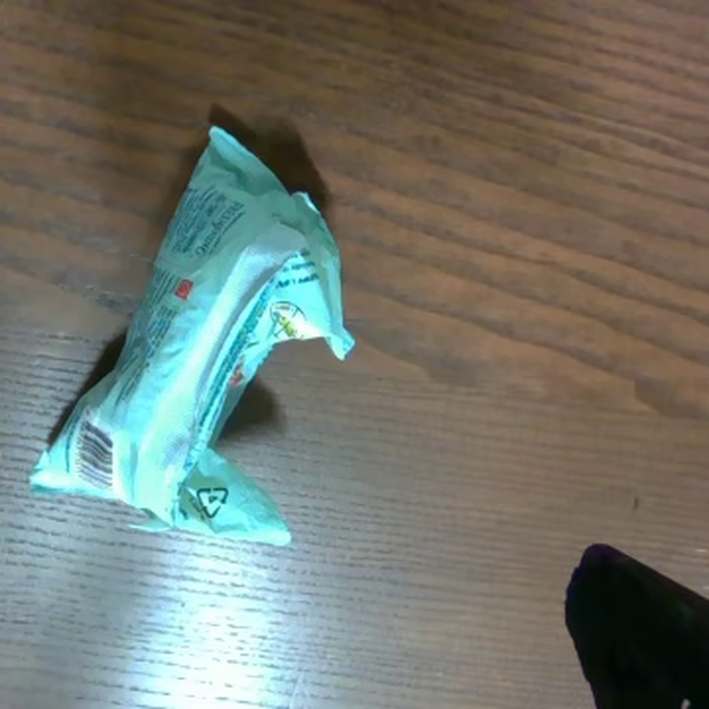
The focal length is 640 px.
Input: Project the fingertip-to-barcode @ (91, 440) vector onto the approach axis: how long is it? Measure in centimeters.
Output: About 8.3 centimetres
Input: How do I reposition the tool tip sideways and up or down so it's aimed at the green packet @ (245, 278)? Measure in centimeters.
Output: Left by 0.4 centimetres, up by 1.7 centimetres
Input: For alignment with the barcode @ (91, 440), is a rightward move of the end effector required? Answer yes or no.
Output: No
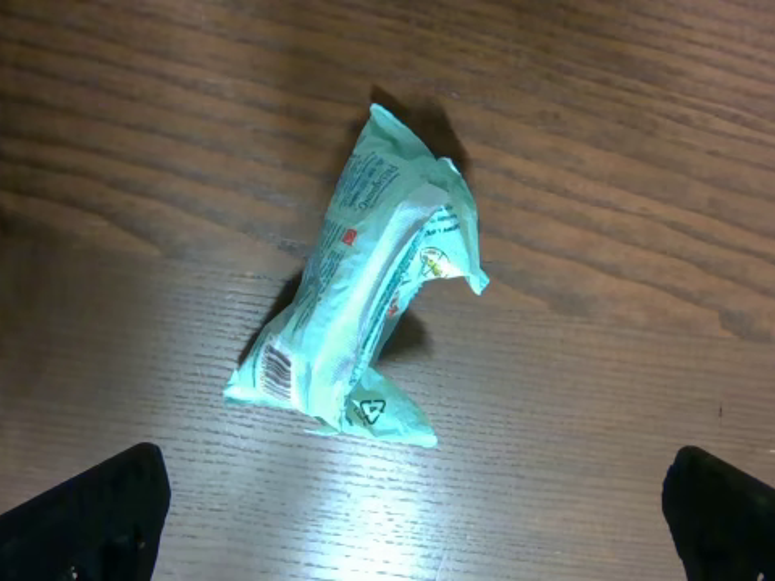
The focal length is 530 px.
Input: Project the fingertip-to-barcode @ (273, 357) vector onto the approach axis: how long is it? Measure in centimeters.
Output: About 8.3 centimetres
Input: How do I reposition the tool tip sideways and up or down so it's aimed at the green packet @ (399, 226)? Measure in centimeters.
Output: Left by 0.4 centimetres, up by 1.7 centimetres
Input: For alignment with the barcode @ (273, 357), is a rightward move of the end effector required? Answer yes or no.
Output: No
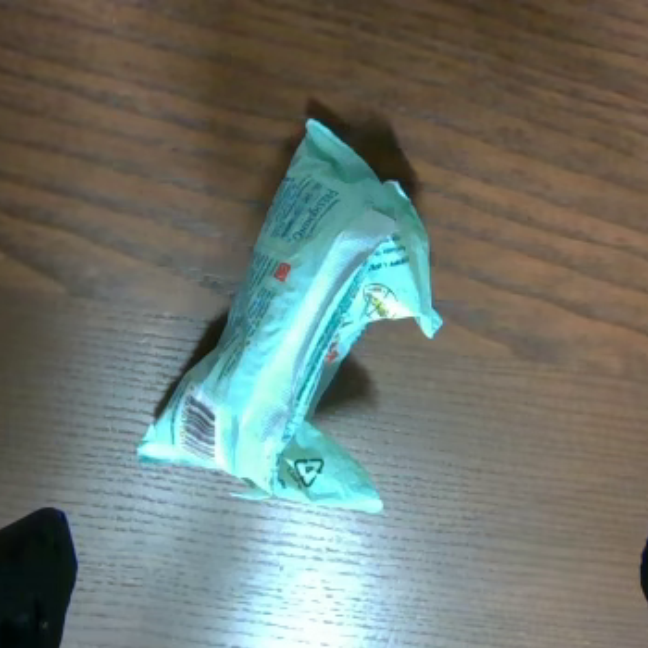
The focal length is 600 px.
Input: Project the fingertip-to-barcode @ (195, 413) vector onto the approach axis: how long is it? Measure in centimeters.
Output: About 8.3 centimetres
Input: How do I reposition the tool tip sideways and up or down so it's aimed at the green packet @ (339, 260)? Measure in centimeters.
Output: Left by 0.4 centimetres, up by 1.7 centimetres
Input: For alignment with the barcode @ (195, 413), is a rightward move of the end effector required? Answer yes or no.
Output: No
